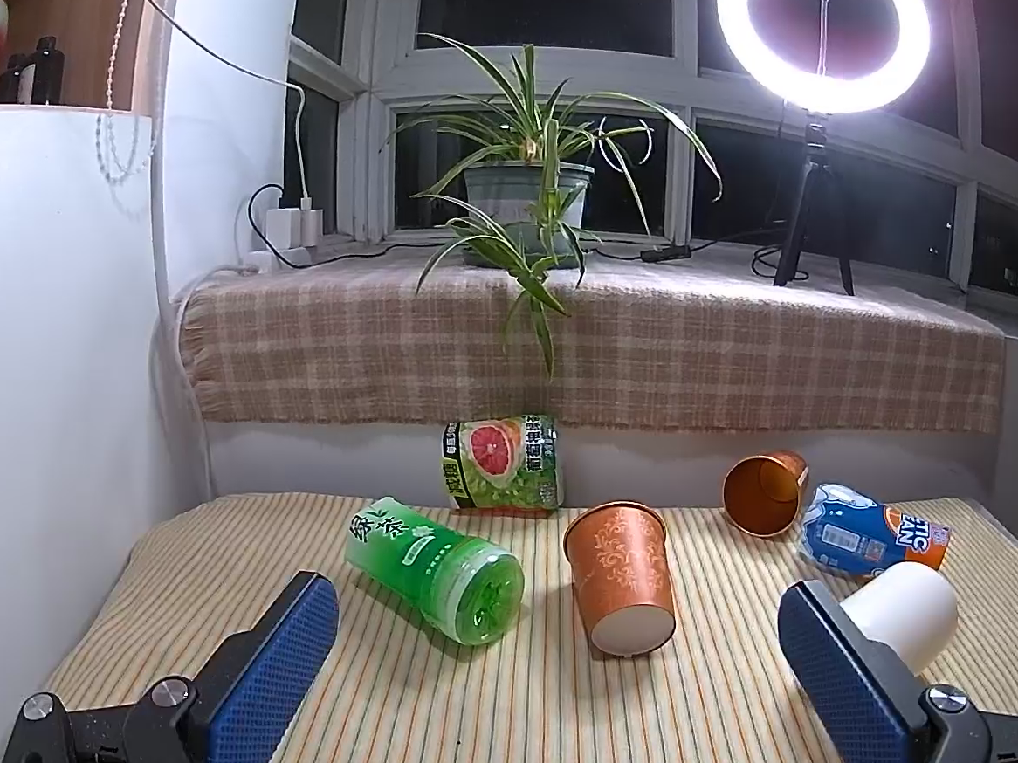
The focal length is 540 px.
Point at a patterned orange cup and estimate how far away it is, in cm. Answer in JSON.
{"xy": [622, 576], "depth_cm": 30.3}
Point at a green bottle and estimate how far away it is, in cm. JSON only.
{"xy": [434, 567], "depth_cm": 30.0}
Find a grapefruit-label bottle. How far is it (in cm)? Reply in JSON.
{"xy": [504, 463], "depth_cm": 43.0}
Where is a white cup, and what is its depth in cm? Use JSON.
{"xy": [905, 607], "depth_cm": 24.4}
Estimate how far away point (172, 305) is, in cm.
42.8
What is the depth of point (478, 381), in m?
0.470
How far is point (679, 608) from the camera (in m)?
0.353
